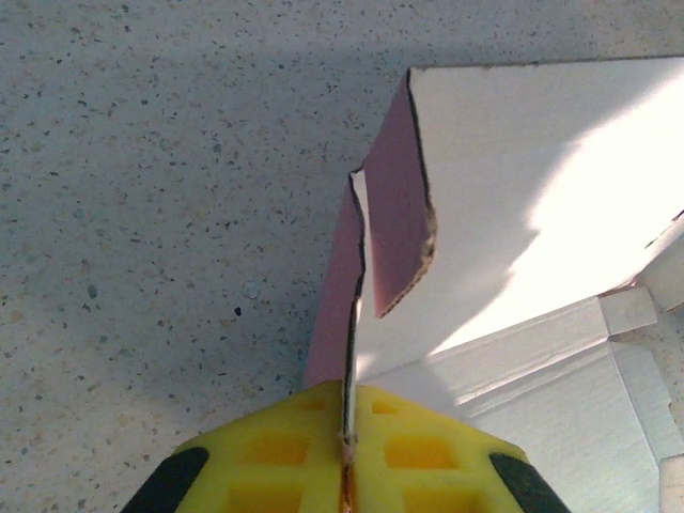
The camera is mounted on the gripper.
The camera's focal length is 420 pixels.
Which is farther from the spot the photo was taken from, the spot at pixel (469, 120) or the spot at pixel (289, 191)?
Probably the spot at pixel (289, 191).

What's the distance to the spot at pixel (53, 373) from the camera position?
Approximately 6.2 in.

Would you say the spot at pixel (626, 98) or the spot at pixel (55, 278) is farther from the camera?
Farther: the spot at pixel (55, 278)

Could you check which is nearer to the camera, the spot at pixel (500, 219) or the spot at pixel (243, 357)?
The spot at pixel (500, 219) is nearer the lens.

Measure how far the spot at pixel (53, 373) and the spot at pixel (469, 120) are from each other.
That's roughly 6.7 in.

